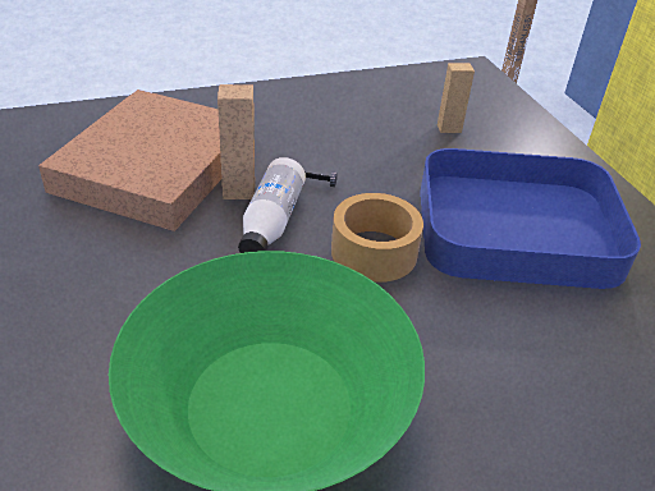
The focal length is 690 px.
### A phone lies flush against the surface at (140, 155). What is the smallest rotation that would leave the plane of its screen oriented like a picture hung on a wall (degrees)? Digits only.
90

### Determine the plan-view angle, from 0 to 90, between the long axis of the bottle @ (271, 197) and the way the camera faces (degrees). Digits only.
9

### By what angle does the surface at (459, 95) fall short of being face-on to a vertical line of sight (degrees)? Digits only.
90

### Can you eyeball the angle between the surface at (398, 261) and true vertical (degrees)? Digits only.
0

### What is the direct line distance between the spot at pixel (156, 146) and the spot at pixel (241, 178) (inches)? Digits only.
5

